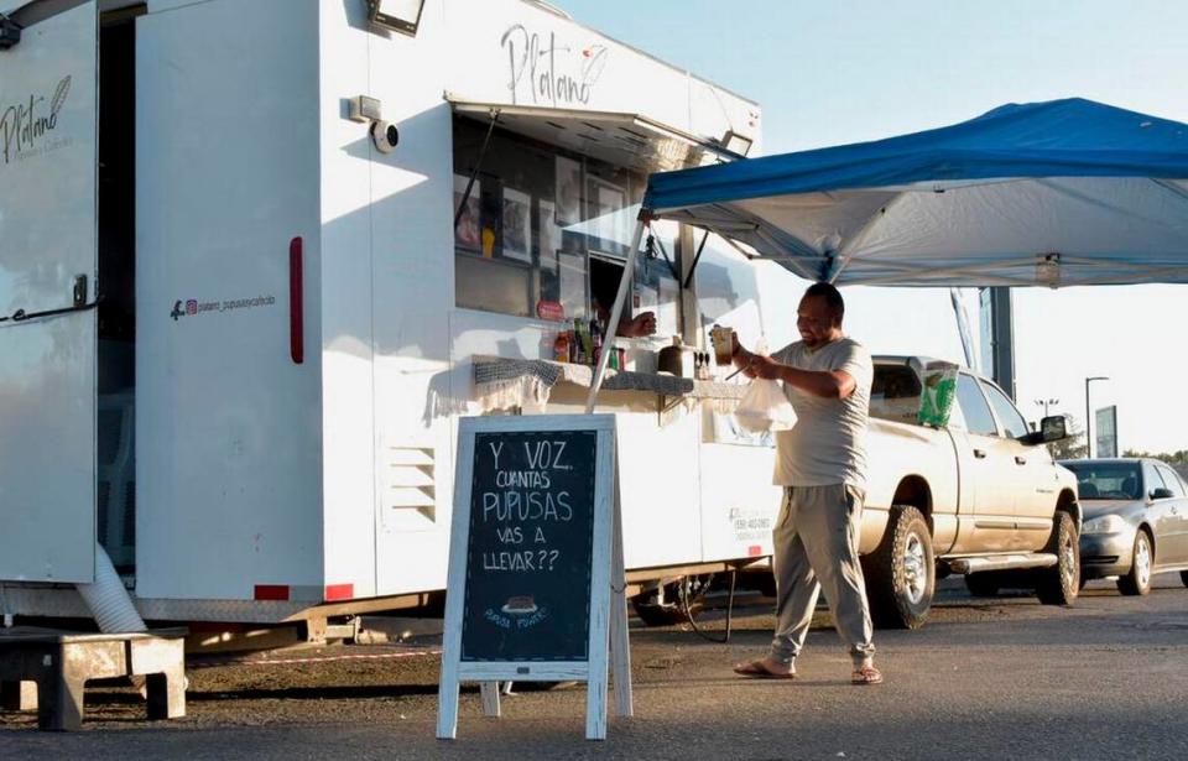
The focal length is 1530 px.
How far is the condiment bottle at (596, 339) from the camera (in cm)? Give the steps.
Endpoints: (594, 318), (596, 365)
Actual size ≈ 23.1 cm
Size in the image = sqrt((596 - 594)^2 + (365 - 318)^2) = 47 px
Distance = focal length * actual size / size in the image = 1530 * 23.1 / 47 = 752.0 cm
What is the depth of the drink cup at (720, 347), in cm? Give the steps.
Endpoints: (719, 325), (726, 364)
Actual size ≈ 18.5 cm
Size in the image = sqrt((726 - 719)^2 + (364 - 325)^2) = 40 px
Distance = focal length * actual size / size in the image = 1530 * 18.5 / 40 = 707.6 cm
